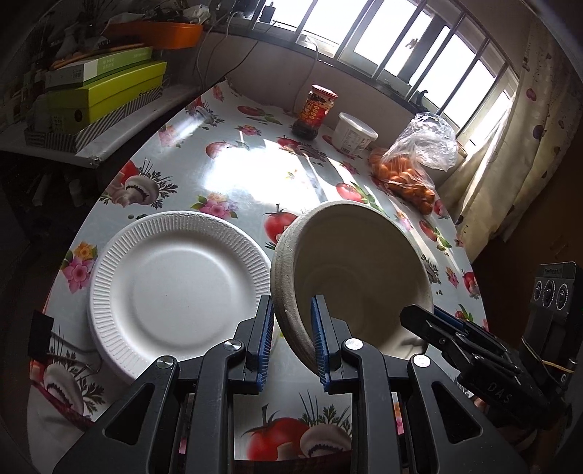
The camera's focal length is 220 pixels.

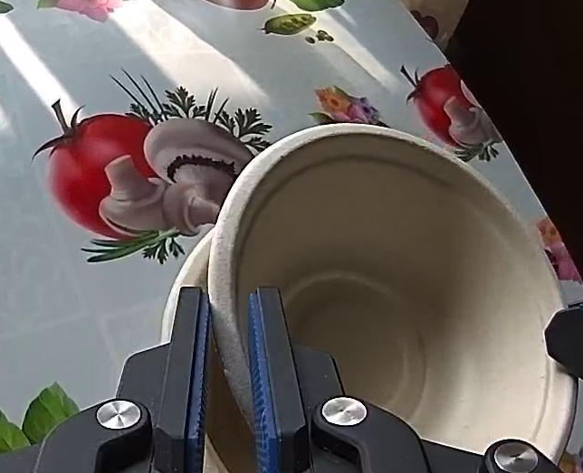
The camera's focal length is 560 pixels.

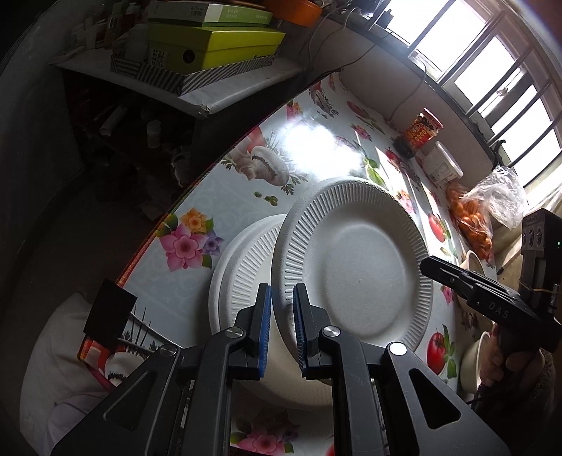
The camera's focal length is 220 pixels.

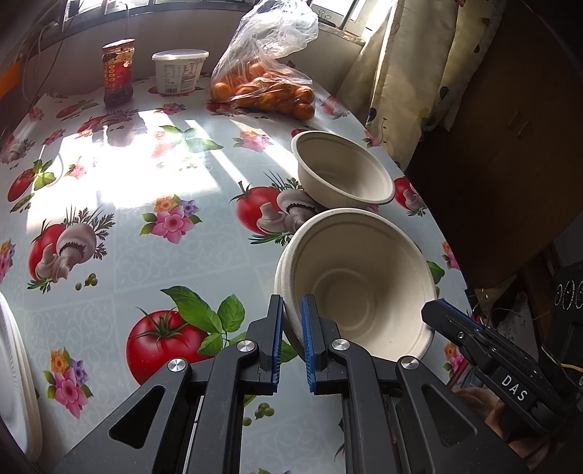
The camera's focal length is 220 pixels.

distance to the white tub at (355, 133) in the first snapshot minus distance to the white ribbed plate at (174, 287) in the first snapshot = 12.3 inches
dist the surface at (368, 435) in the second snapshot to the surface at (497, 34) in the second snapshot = 41.0 inches
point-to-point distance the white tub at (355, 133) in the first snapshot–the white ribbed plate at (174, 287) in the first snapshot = 20.6 inches
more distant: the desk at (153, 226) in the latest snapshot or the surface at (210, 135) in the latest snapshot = the surface at (210, 135) in the latest snapshot
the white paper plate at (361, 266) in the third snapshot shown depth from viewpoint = 6.5 inches
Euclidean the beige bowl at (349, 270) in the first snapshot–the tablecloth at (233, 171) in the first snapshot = 9.4 inches
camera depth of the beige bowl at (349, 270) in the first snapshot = 7.3 inches
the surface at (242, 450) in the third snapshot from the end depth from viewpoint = 5.1 inches
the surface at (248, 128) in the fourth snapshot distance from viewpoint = 12.3 inches
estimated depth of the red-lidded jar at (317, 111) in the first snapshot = 17.8 inches
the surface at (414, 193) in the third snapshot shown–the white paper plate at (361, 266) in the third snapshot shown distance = 12.4 inches
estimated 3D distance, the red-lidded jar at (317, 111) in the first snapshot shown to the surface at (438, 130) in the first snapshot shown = 12.1 inches
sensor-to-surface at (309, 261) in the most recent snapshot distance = 6.5 inches
